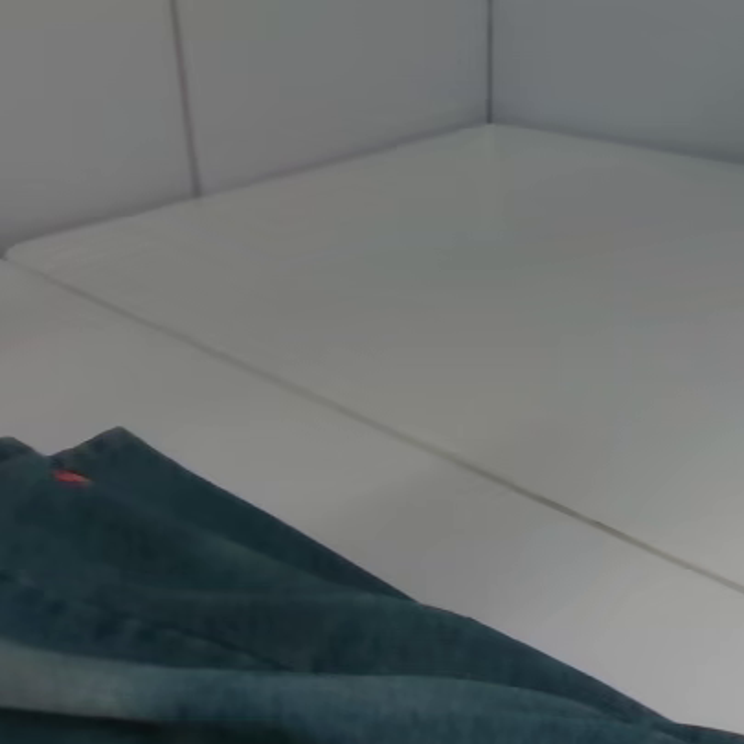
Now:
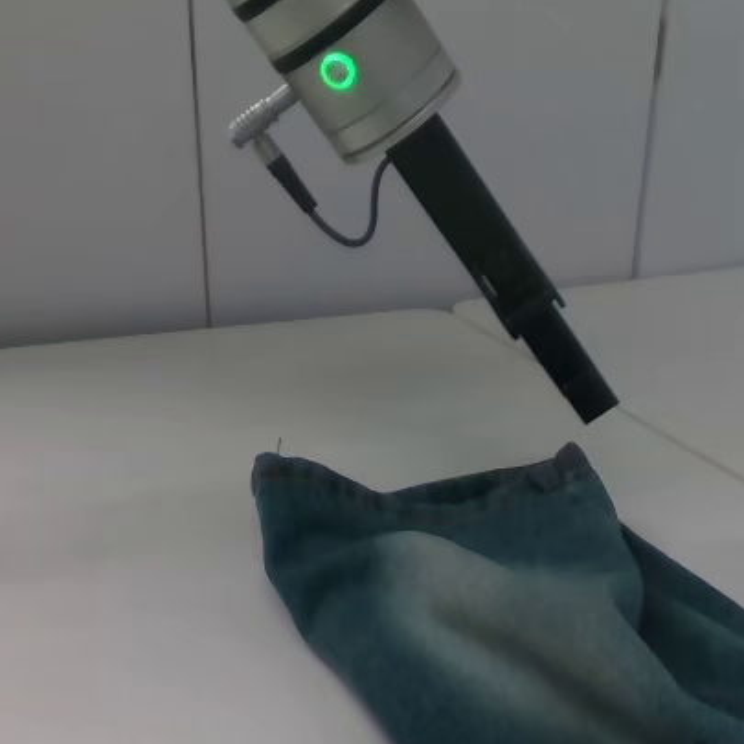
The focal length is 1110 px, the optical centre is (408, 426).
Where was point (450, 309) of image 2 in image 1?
[4, 255]
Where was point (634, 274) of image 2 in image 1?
[196, 192]
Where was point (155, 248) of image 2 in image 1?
out of view
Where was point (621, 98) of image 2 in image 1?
[139, 11]
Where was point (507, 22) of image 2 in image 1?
out of view
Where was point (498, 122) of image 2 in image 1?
[8, 50]
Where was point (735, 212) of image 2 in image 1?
[285, 116]
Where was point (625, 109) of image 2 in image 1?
[146, 22]
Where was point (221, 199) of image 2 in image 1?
out of view
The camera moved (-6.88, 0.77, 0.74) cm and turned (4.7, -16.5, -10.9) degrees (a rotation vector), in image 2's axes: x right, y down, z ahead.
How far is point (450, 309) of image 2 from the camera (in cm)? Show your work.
Same point in image 1: (4, 255)
Lens distortion: small
Corrected for the turn = (4, 255) rotated by (-4.7, 16.5, 10.9) degrees = (369, 315)
Parallax in x = 369 − 450 = -81 px
Pixels from centre = 369 − 408 = -39 px
Depth = (focal length × move right − pixels from centre × move ahead) ÷ parallax = (1110 × (-6.88) − (-39) × 0.74) ÷ (-81) = (-7636.8 − (-28.86)) ÷ (-81) = -7607.94 ÷ (-81) = 93.9 cm
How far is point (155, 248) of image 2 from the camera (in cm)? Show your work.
Same point in image 1: out of view, so can't triangulate
Estimated depth ≈ 83.2 cm
